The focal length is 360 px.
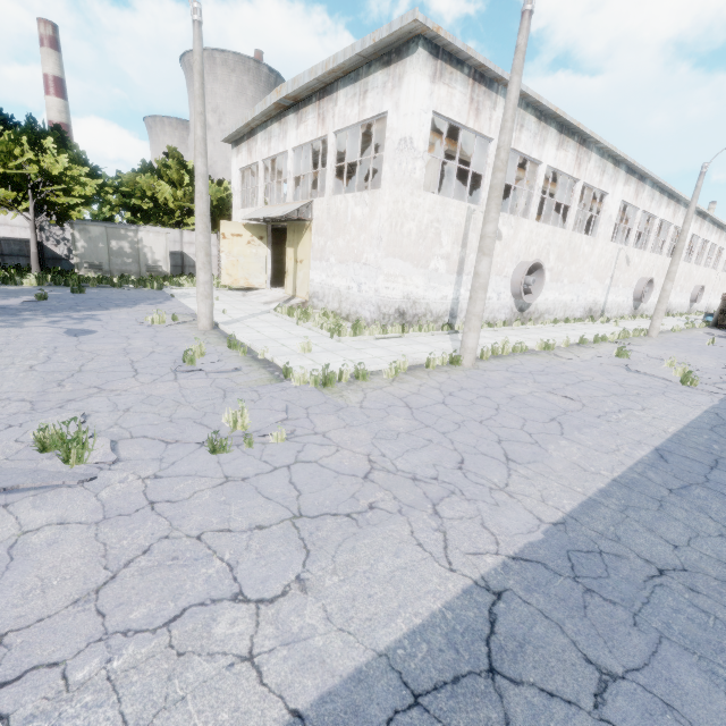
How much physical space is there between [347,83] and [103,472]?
1673 centimetres

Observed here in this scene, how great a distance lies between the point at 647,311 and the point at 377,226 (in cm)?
3113

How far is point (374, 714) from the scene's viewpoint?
227 cm

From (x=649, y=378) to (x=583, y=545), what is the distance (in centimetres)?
997

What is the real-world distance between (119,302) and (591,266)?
26879 millimetres

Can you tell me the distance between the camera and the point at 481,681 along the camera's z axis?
2510 millimetres

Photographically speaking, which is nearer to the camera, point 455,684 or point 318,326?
point 455,684

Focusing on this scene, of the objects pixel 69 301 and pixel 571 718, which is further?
pixel 69 301

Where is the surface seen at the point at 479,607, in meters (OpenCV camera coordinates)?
(0.98, 2.06, 3.06)

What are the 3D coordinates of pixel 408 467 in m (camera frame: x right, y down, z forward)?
(0.64, 1.46, 5.06)

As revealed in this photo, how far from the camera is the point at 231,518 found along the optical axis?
12.5 feet

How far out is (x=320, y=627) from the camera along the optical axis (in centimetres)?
277

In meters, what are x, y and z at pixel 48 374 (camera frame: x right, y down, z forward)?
(-6.18, 0.23, 7.13)

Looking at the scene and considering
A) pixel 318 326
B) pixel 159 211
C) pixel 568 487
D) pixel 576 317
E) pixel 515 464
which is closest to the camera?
pixel 568 487

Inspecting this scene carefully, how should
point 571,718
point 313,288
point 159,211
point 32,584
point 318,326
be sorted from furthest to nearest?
point 159,211, point 313,288, point 318,326, point 32,584, point 571,718

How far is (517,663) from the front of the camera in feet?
8.69

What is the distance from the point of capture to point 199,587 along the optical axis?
9.86 feet

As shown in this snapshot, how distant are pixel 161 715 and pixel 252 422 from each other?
3.98 metres

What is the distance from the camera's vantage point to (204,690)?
231cm

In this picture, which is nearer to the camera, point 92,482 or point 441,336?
point 92,482

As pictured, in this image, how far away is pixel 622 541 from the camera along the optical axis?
400cm

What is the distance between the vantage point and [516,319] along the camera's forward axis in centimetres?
1967

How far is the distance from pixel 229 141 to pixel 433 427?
90.6 feet
